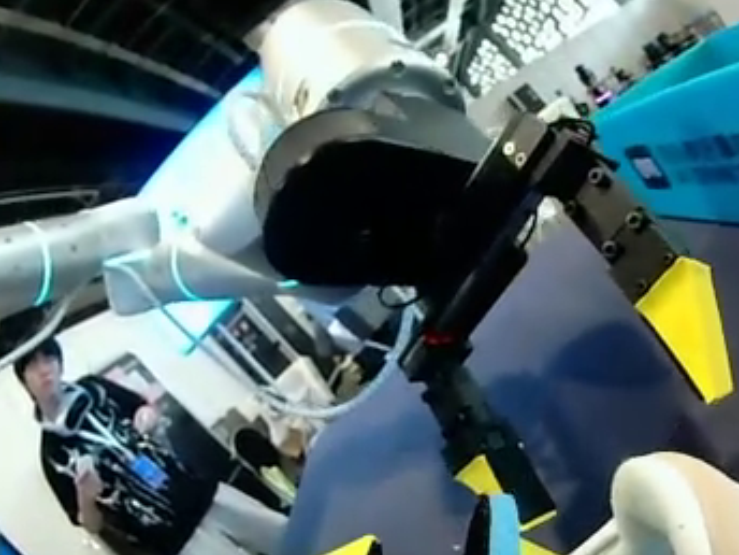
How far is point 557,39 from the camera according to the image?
6175mm

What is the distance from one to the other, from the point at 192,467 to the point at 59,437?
0.538 meters

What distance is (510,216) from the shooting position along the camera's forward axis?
0.165 metres

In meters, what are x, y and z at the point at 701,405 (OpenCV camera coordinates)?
(0.192, 0.067, 0.204)

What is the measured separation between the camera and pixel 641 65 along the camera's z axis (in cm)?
545.2

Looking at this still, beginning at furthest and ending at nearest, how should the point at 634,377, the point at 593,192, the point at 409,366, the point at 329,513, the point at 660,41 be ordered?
the point at 660,41 → the point at 329,513 → the point at 634,377 → the point at 409,366 → the point at 593,192

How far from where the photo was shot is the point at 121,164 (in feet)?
16.409

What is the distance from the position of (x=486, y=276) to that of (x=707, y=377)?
0.334 feet

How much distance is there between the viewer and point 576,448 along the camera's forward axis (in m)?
0.267

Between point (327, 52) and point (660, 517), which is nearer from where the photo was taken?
point (660, 517)

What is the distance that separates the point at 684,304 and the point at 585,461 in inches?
7.60

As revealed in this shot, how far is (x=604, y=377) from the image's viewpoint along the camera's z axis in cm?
30.8

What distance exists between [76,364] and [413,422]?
3.114 metres

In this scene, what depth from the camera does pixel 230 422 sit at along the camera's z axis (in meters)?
3.344

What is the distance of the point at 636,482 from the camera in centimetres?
7.6

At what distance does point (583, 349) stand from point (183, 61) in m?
5.977

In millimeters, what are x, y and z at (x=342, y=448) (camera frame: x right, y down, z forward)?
(-46, 262, 667)

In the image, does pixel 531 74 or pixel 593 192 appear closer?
pixel 593 192

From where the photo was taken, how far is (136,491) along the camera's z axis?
1322 mm

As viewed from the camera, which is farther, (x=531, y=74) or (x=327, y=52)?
(x=531, y=74)

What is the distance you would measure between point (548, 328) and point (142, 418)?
1541 mm

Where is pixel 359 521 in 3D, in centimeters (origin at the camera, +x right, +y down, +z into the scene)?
(-1.7, 24.9, 42.0)

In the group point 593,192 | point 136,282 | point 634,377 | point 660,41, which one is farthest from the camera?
point 660,41
